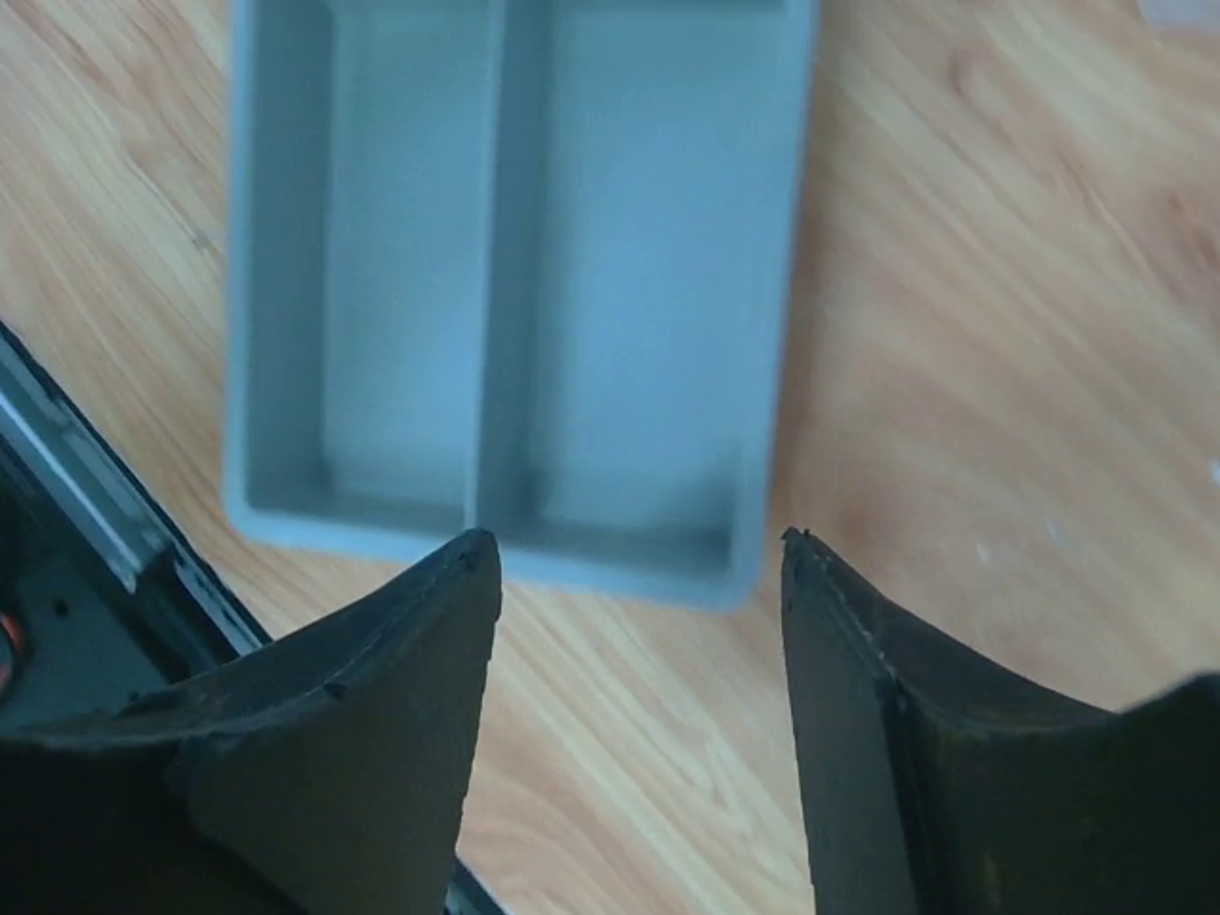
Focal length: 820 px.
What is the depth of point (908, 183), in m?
0.20
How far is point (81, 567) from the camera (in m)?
0.27
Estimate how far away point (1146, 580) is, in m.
0.20
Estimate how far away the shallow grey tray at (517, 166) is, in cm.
21.2
